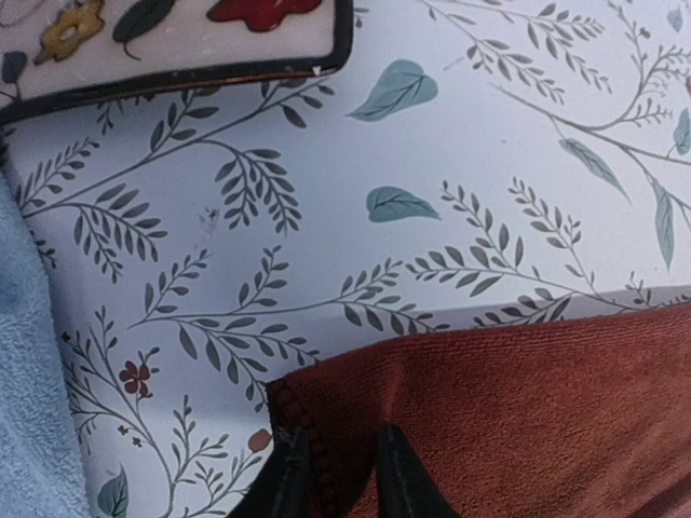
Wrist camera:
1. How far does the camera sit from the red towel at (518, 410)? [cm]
11 cm
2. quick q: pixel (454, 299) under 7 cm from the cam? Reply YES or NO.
NO
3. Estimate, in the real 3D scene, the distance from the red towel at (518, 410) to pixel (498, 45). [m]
0.13 m
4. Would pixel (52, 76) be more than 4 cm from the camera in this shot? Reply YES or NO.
YES
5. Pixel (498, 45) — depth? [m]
0.11 m
